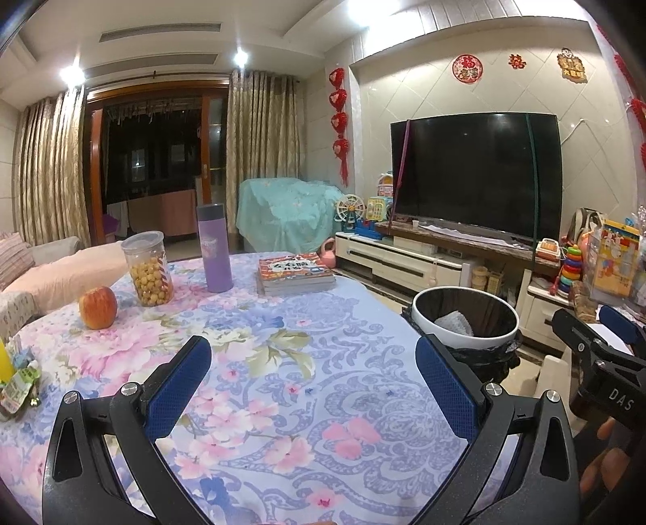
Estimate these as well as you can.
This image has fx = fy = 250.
Say the depth of the purple flask at (213, 248).
A) 50.4 centimeters
B) 31.3 centimeters
C) 19.4 centimeters
A
40 centimeters — is the point at (192, 445) closer than that to the camera?
A) No
B) Yes
B
Give an estimate of the distance between the purple flask at (213, 248) and the flowered tablecloth at (282, 363).
A) 30.8 centimeters
B) 61.9 centimeters
C) 250.7 centimeters
D) 124.6 centimeters
A
What is the direct line distance between the apple at (97, 306) and the snack jar at (147, 268)?
A) 14.0 centimeters
B) 9.4 centimeters
C) 6.3 centimeters
D) 21.0 centimeters
A
I'd like to know the distance between the point at (361, 63) and the point at (177, 120).
A) 172.6 centimeters
B) 259.7 centimeters
B
Measure the point at (262, 367) to the point at (133, 367), straight line.
A) 29.1 centimeters
B) 19.4 centimeters
B
